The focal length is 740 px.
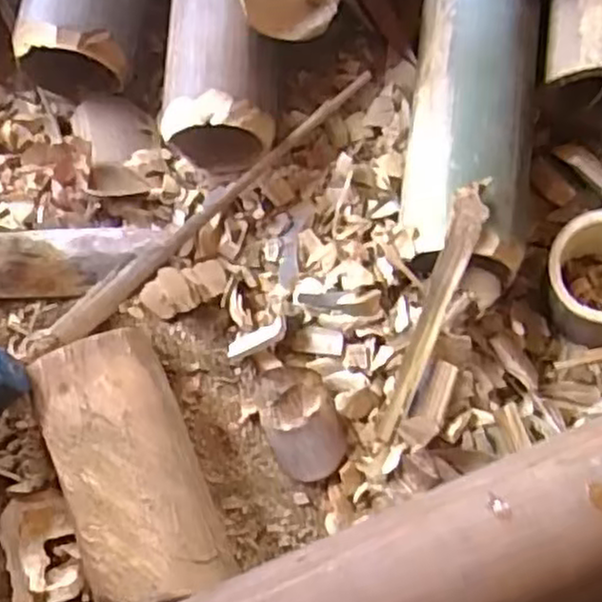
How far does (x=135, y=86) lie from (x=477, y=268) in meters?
0.238

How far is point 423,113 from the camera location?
41.3 cm

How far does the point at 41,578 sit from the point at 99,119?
0.262 metres

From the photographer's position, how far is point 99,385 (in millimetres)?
375

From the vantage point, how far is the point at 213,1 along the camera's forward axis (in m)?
0.416

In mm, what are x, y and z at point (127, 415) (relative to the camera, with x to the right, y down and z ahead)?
(-88, 58, 374)

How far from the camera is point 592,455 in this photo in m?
0.305

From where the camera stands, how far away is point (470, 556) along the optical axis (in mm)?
294

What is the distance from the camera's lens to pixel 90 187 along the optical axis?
430mm

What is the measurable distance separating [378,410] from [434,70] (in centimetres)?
19.2

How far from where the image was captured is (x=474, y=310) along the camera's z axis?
39.0cm

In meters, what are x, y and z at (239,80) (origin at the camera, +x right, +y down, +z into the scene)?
(-0.033, -0.120, 0.404)

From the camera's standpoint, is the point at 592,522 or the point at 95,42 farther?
the point at 95,42

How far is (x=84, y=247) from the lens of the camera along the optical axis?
17.04 inches

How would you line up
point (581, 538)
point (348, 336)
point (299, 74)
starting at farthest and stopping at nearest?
point (299, 74) → point (348, 336) → point (581, 538)

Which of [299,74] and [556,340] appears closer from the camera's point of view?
[556,340]

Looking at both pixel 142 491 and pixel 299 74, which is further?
pixel 299 74

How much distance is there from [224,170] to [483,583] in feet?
0.899

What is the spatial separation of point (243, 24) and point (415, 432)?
0.789 ft

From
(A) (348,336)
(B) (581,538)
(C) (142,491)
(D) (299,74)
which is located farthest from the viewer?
(D) (299,74)

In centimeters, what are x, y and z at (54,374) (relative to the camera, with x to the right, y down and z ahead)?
(-12.6, 3.8, 38.0)

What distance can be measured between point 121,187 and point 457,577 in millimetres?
280

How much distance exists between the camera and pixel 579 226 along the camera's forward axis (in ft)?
1.309
